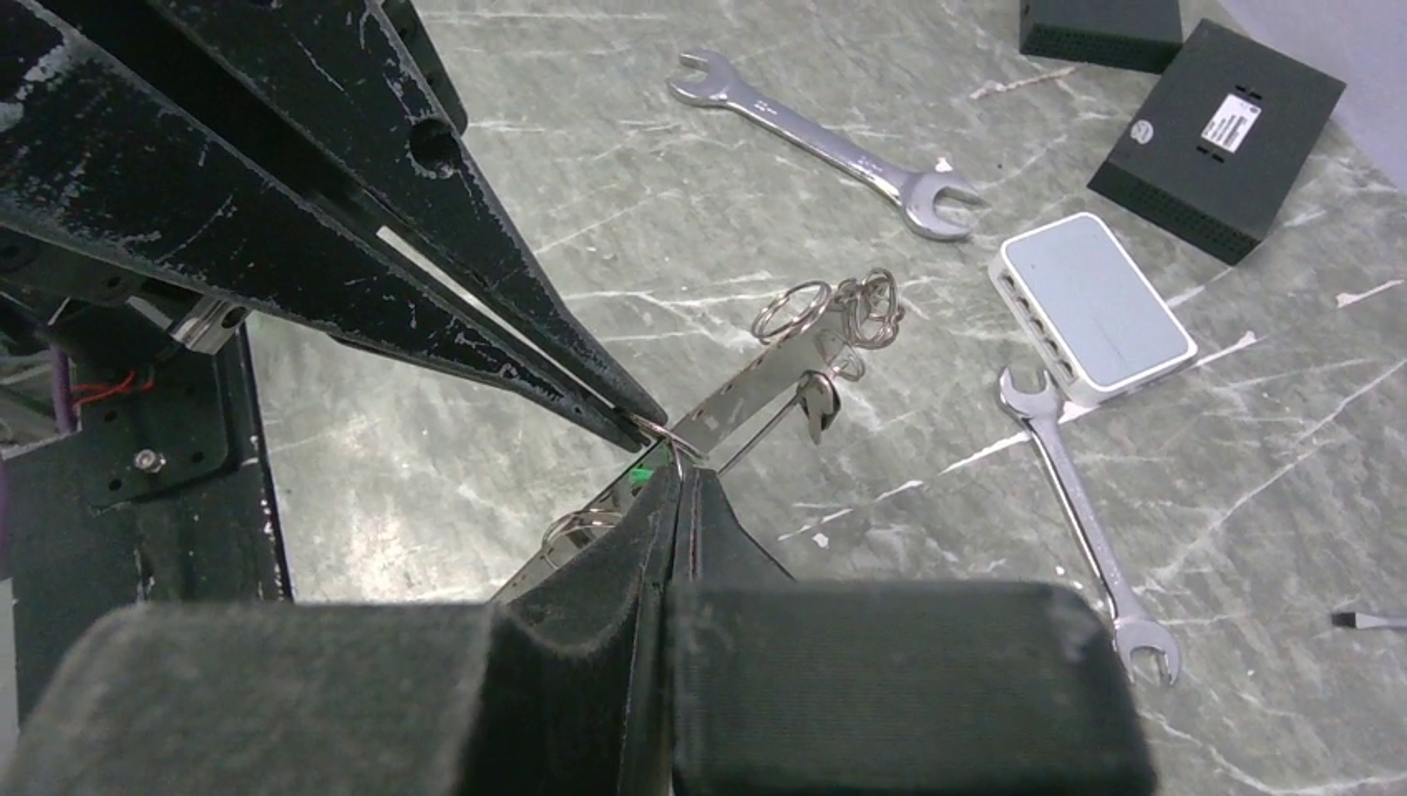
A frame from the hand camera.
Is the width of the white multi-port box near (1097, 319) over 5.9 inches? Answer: No.
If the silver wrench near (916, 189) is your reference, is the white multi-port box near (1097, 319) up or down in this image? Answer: Down.
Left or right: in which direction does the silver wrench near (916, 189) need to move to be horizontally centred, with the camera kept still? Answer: Left.
